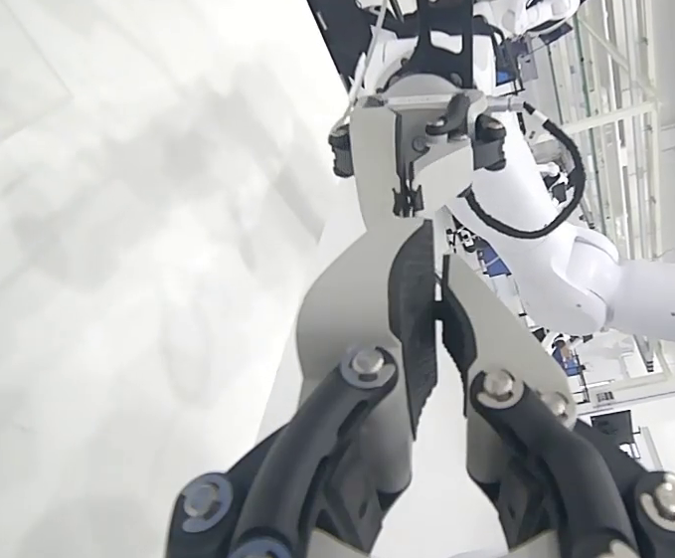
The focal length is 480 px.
[request] Find the distance between the spot at (324,317) and the camera. (Unit: cm)
[reply] The spot at (324,317) is at a depth of 10.4 cm.
[request] Need to know if the spot at (636,14) is further from the camera than the spot at (101,96).
[reply] Yep.
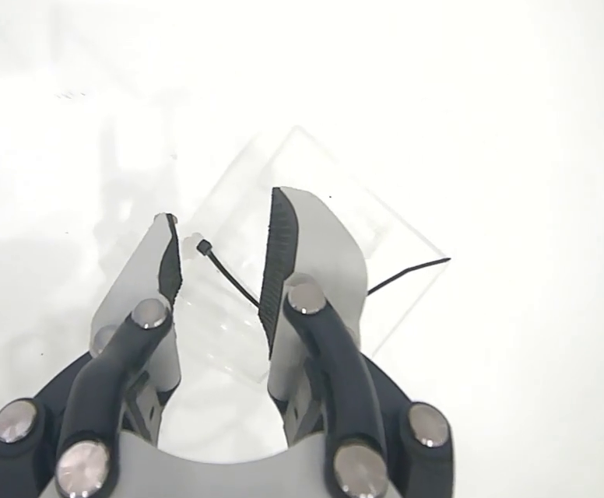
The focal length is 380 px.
[request] Find the distance between the spot at (536,330) and the camera. (Unit: cm)
[reply] The spot at (536,330) is at a depth of 28.9 cm.
[request] Need to know if the spot at (114,243) is further from the camera than the spot at (317,268).
[reply] Yep.
